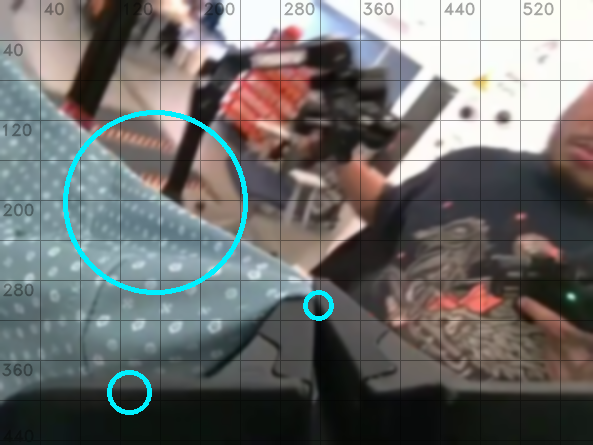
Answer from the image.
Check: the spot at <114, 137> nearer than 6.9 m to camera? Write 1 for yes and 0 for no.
1
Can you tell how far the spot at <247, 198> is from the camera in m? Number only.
2.29
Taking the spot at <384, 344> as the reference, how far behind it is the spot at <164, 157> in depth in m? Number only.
3.00
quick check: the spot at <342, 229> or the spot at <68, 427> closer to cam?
spot at <68, 427>
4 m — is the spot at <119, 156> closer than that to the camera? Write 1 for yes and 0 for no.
1
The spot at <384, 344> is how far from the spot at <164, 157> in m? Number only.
3.22
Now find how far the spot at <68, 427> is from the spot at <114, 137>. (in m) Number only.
3.14
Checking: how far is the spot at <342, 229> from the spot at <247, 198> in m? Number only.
1.50
